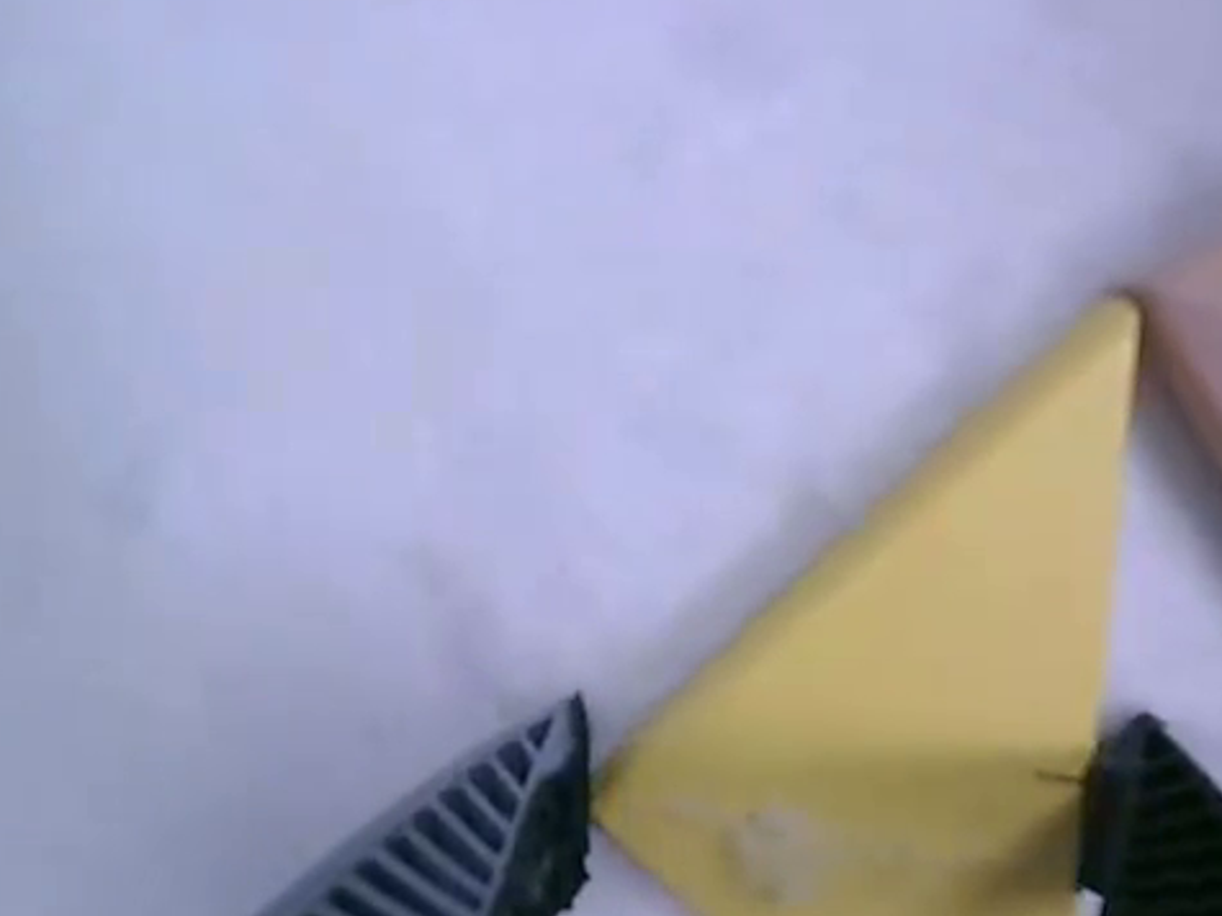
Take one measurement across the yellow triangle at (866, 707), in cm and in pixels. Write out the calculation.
Real size ≈ 4.1 cm
Edge pixels: (689, 689), (1093, 731)
Apparent size = √((1093 - 689)² + (731 - 689)²) = 406 px
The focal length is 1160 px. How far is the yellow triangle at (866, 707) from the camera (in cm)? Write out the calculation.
Distance = focal length × real size / apparent size = 1160 × 4.1 / 406 = 11.7 cm
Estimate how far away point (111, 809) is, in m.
0.13
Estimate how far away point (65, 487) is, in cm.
12.0
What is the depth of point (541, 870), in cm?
10.5
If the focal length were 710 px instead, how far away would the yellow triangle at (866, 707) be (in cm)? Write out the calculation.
Distance = focal length × real size / apparent size = 710 × 4.1 / 406 = 7.2 cm
